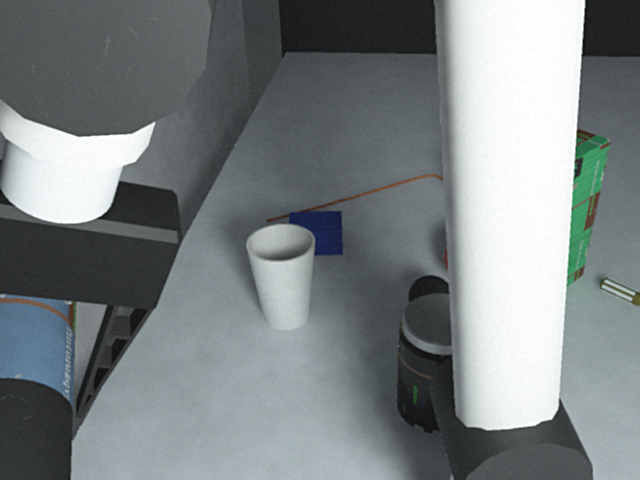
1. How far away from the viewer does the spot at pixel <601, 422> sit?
759 millimeters
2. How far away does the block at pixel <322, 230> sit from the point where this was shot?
1014 millimeters
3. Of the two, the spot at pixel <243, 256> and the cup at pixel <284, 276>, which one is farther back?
the spot at pixel <243, 256>
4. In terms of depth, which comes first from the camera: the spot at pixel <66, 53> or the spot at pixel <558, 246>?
the spot at pixel <66, 53>
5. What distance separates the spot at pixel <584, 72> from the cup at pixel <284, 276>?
1074 millimeters
